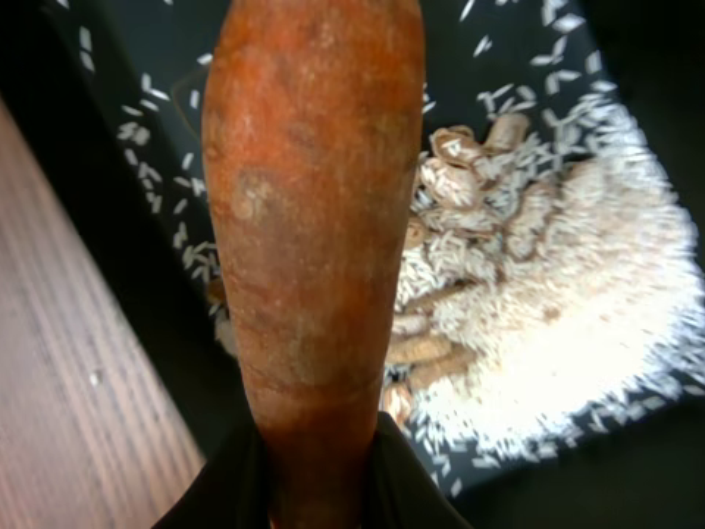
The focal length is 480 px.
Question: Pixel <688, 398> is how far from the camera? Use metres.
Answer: Maybe 0.184 metres.

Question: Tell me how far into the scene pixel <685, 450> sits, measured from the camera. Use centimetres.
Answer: Approximately 17.1 centimetres.

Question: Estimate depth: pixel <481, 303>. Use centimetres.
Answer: About 17.5 centimetres from the camera.

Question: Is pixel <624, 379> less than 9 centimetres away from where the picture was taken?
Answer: No

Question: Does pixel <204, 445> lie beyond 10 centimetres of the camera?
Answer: Yes

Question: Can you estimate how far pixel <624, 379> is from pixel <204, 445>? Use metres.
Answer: About 0.153 metres.

